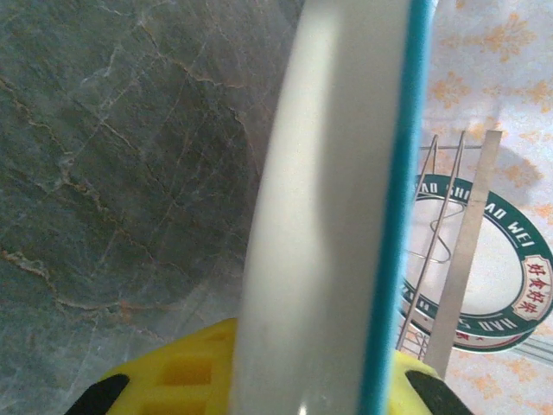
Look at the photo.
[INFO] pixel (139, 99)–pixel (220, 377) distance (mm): 96
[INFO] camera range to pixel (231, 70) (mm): 154
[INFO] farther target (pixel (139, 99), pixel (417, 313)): pixel (417, 313)
